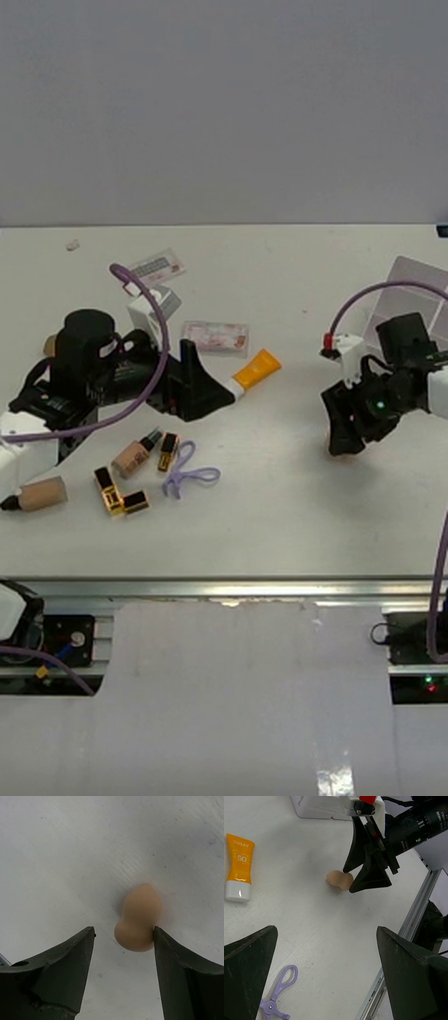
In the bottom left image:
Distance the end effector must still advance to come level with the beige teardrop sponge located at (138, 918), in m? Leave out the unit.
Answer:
0.009
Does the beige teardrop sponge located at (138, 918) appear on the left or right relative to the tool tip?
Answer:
right
